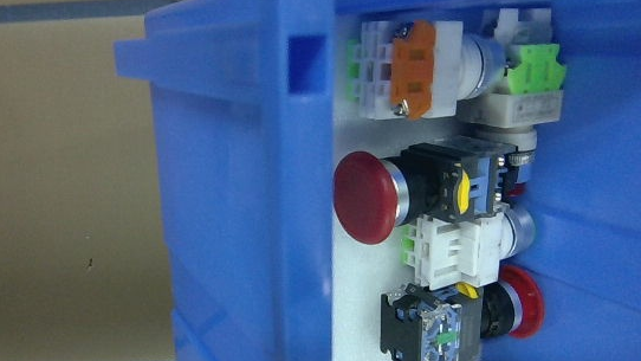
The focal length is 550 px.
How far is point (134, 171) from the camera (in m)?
0.352
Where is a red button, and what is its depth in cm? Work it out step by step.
Location: (366, 197)
Edges: (366, 152), (366, 243)
Size in pixels = 243 - 152 = 91 px
Physical size ≈ 4.1 cm
Depth = focal length × physical size / size in pixels = 550 × 4.1 / 91 = 24.8 cm
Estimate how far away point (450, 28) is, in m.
0.217
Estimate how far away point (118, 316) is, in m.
0.381
